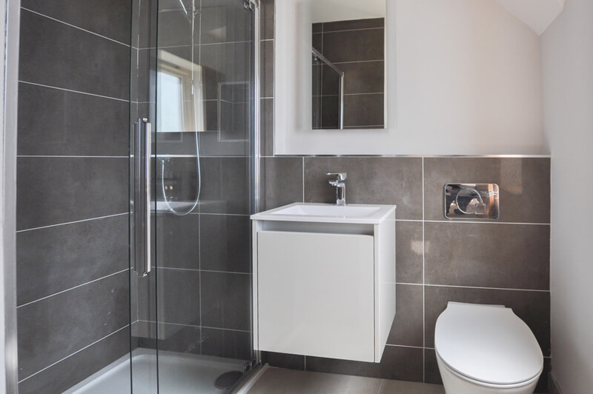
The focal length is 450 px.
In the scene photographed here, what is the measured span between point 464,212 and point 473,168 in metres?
0.21

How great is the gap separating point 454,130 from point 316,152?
682 millimetres

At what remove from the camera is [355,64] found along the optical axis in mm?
2240

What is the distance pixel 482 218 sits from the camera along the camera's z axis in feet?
6.95

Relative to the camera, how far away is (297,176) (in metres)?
2.35

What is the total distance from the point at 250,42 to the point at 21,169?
1.16 meters

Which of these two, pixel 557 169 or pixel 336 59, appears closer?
pixel 557 169

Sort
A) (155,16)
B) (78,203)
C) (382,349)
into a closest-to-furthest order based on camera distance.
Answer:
(155,16), (382,349), (78,203)

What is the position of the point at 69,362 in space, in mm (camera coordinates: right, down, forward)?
(-1016, 741, 2018)

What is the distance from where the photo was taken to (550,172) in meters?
2.03

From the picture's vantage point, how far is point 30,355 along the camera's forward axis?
1819 mm

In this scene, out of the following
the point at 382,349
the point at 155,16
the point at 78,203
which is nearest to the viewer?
the point at 155,16

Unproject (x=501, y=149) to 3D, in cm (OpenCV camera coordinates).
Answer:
(96, -22, 212)

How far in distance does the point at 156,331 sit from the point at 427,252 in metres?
1.33

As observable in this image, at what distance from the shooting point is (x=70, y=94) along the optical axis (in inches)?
79.0

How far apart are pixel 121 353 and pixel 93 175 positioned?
3.03 feet

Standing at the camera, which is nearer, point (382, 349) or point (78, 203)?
point (382, 349)

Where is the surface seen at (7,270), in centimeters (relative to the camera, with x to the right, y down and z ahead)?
(-72, 18, 112)

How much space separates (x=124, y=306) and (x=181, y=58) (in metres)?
1.45

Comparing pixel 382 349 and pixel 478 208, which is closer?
pixel 382 349

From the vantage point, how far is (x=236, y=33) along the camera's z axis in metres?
2.00

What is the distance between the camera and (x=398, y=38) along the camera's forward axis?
7.33 feet

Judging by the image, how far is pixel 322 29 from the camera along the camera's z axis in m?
2.31
